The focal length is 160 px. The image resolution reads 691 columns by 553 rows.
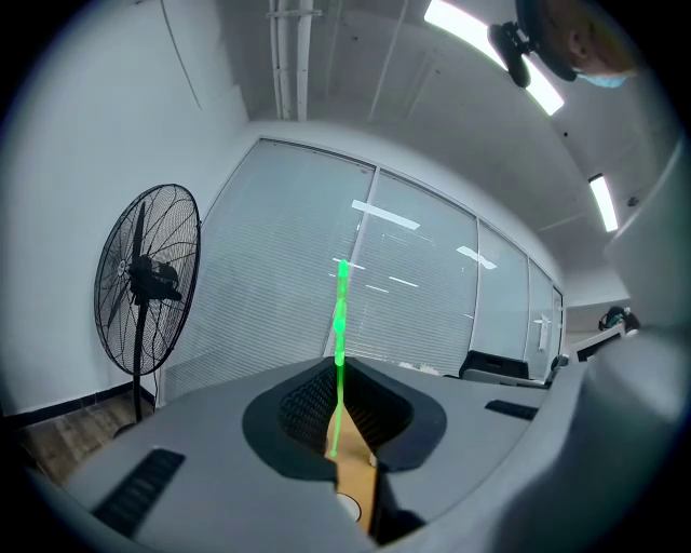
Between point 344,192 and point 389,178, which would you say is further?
point 389,178

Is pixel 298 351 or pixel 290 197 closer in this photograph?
pixel 298 351

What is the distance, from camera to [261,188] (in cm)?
105.7

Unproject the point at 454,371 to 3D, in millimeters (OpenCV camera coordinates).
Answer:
(846, 737, 1020)

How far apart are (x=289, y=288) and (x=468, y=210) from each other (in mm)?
1775

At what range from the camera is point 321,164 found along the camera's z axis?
1.18 meters

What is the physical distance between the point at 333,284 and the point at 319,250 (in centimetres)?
24.2

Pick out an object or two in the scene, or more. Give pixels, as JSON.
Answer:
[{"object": "thin shaft", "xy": [340, 325]}]

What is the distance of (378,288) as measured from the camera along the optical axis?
1.05m

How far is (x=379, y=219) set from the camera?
1.15 metres

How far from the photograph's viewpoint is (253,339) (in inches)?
34.05

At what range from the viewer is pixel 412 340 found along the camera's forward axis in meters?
1.02

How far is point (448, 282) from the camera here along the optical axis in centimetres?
115.1

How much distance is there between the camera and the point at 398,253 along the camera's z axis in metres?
1.12

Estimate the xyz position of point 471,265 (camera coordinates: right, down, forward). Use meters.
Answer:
(1.118, -0.097, 1.231)

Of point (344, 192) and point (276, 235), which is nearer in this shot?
point (276, 235)

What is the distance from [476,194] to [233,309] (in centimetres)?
253.5

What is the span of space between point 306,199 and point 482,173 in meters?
2.33
